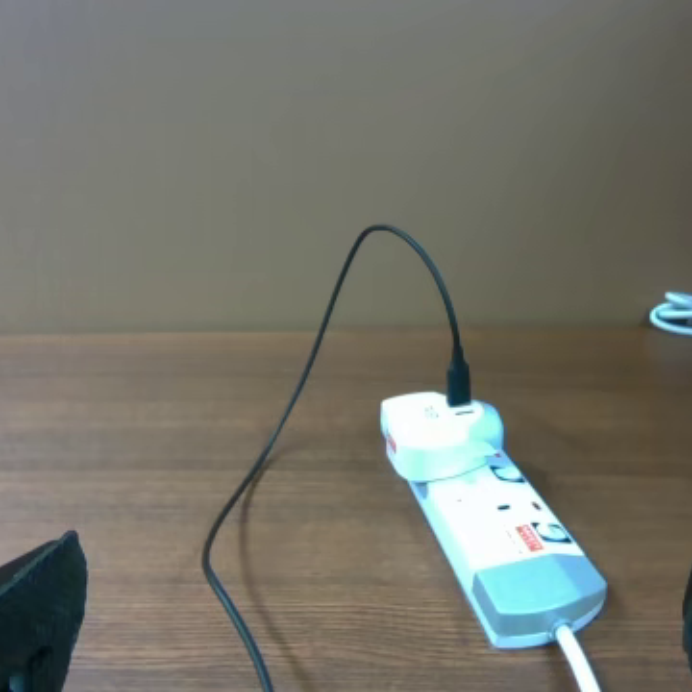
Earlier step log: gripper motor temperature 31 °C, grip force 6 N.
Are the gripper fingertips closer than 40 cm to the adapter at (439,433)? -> Yes.
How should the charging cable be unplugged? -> Grip it by its connector and pull straight out, rather than tugging on the cord.
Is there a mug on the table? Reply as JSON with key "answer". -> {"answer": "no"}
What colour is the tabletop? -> The tabletop is brown.
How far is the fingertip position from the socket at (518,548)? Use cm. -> 24.6 cm.
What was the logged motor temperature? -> 31 °C
